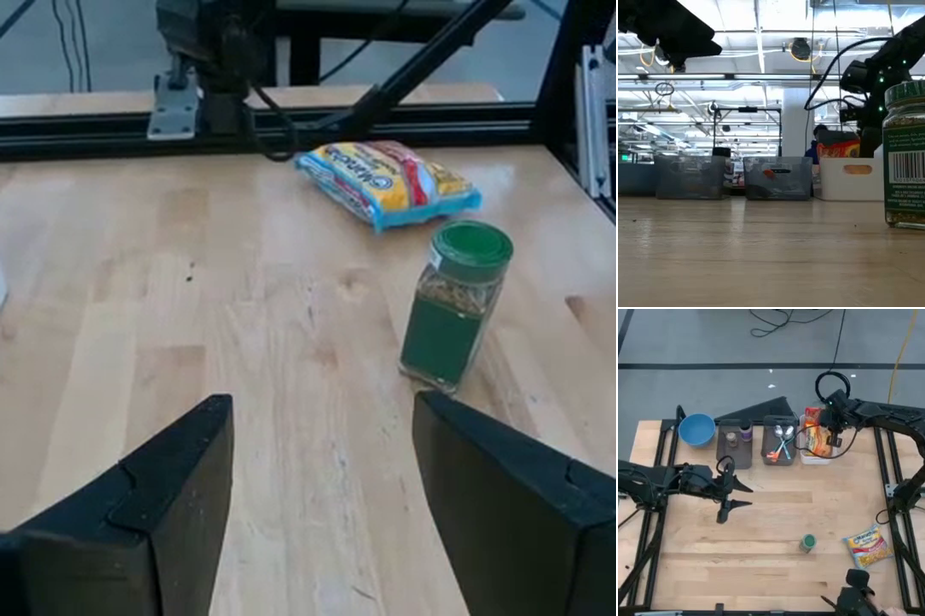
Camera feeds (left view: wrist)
Query: How far does the jar seen at (452, 305) sit from the gripper fingertips?
Result: 0.232 m
